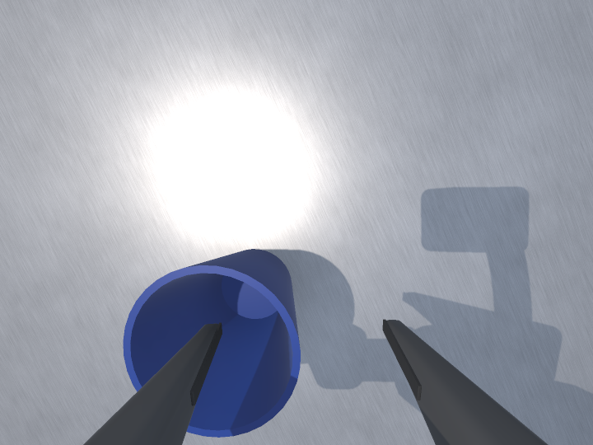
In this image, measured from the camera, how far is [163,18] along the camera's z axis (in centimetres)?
18.1

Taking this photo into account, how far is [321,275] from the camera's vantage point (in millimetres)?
191

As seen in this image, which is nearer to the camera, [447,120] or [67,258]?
[447,120]

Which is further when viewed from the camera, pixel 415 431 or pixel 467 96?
pixel 415 431

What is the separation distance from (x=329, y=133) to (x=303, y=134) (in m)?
0.016

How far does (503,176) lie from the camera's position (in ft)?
0.580

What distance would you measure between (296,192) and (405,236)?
0.244ft

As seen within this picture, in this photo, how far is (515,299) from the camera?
18.4 centimetres

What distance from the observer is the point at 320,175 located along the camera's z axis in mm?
184

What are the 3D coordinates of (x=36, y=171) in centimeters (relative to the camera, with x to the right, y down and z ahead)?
(-17.4, -3.4, 19.7)

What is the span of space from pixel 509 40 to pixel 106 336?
31.7 cm

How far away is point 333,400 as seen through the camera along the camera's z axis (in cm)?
20.0

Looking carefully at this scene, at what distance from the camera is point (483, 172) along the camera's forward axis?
0.177 meters

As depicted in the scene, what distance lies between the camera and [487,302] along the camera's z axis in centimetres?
18.5

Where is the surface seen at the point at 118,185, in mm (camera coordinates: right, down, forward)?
(-118, -25, 194)

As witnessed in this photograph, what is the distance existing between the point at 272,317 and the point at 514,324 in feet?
0.502

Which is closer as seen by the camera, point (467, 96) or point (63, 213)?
point (467, 96)

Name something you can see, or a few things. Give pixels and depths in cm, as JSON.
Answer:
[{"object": "cup", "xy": [245, 344], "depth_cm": 16.8}]
